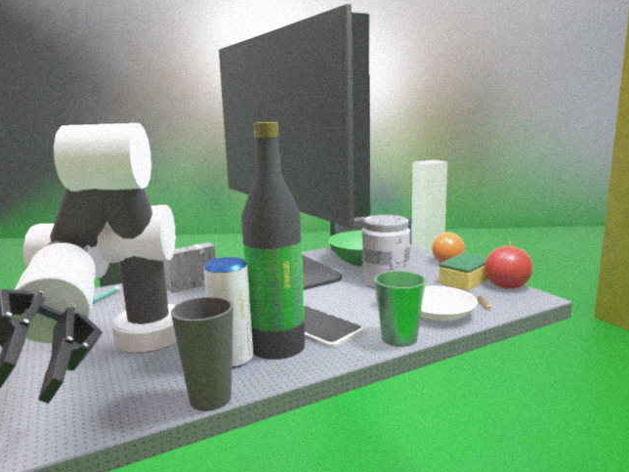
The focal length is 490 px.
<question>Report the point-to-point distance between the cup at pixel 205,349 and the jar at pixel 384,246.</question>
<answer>0.418 metres</answer>
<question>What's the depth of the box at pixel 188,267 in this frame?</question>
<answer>0.892 metres</answer>
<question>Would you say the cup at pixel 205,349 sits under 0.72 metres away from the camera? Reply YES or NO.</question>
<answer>YES</answer>
